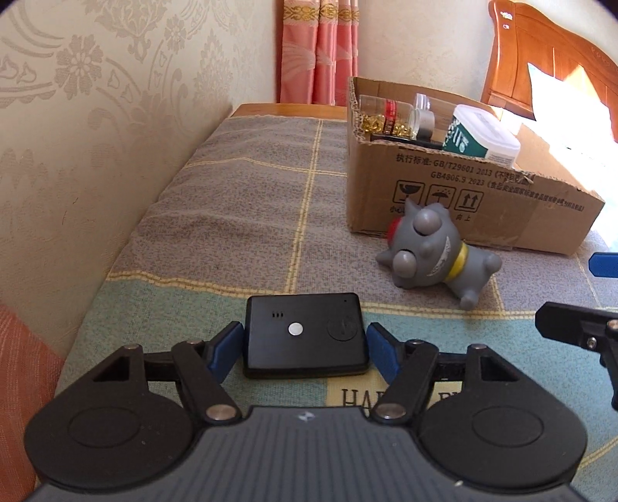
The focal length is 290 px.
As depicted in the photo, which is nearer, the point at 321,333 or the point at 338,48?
the point at 321,333

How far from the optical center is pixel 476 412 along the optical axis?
2.06 inches

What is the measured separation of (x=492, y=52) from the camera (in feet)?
2.845

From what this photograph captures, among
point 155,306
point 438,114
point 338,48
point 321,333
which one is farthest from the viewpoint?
point 338,48

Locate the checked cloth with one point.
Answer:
[240,201]

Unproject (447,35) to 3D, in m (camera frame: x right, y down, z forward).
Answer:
(0.686, -1.077, 0.942)

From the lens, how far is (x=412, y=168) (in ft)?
0.563

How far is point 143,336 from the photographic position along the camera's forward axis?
0.512ft

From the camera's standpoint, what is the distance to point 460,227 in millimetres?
201

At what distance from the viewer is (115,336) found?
152mm

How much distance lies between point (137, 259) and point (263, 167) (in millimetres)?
151

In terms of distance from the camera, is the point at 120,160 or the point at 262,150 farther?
the point at 262,150

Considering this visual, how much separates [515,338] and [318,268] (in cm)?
15.3

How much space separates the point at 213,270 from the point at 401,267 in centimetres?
12.5

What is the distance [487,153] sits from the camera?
16.2 cm

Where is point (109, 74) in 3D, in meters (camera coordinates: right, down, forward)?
(-0.148, -0.140, 0.146)

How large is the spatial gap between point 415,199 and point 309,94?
0.752 meters

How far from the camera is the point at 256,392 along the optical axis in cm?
13.8

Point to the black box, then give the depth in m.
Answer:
(305, 335), 0.148 m
